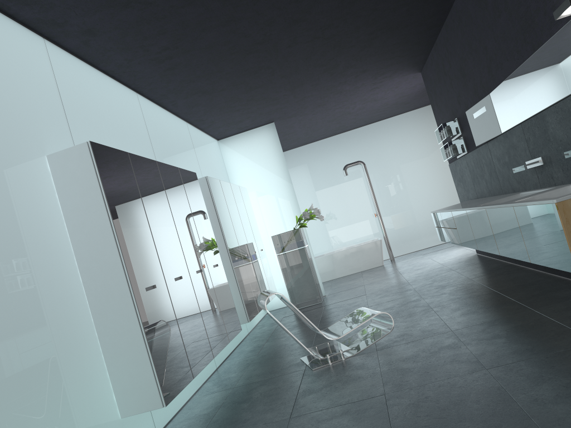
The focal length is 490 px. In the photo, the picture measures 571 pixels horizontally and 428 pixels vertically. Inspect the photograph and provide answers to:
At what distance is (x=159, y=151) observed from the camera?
6.71m

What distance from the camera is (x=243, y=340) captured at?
7.89m

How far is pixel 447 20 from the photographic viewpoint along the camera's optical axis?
723cm

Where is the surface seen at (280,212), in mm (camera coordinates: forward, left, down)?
(10316, 111, -266)

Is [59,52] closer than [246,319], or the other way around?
[59,52]

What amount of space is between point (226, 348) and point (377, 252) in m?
6.56

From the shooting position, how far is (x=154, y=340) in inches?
159

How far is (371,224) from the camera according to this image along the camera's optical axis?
45.5 feet

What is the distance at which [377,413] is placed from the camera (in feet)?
11.4

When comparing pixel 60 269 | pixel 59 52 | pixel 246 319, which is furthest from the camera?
pixel 246 319

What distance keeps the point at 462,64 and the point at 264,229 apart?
16.5ft

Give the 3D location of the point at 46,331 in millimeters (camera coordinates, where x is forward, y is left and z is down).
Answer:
(3399, 1647, 737)

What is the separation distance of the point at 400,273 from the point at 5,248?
8.24 meters

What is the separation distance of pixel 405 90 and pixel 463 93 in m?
3.62

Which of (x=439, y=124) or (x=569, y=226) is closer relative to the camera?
(x=569, y=226)

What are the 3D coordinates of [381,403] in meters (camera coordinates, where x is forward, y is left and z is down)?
(3.64, -0.71, 1.32)

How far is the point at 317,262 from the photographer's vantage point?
1289 cm

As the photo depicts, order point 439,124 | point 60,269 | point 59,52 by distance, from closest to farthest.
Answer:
point 60,269 → point 59,52 → point 439,124

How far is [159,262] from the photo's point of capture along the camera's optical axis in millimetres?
4609

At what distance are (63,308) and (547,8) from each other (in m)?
4.73

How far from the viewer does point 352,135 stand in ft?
45.6

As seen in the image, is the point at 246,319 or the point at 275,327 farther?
the point at 275,327

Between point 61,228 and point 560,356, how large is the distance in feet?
12.7
